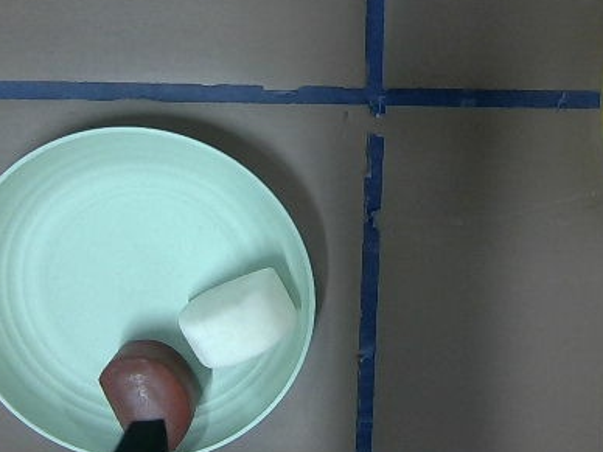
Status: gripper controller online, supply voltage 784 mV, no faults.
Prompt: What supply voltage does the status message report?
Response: 784 mV

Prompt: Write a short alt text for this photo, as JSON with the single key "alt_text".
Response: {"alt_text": "A pale green plate holding a white bun-like item and a reddish-brown item, on a surface marked with blue tape"}

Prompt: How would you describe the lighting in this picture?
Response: Somewhat dim, with soft shadows

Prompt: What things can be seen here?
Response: There is a pale green plate, a white bun-like item, a reddish-brown item, strips of blue tape and a dark object at the bottom edge.

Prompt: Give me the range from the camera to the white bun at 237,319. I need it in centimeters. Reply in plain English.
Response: Judging by eye, the white bun at 237,319 is 39.4 centimeters from the camera.

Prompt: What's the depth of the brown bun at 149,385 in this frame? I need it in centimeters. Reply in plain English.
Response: The brown bun at 149,385 lies at roughly 40.6 centimeters from the camera.

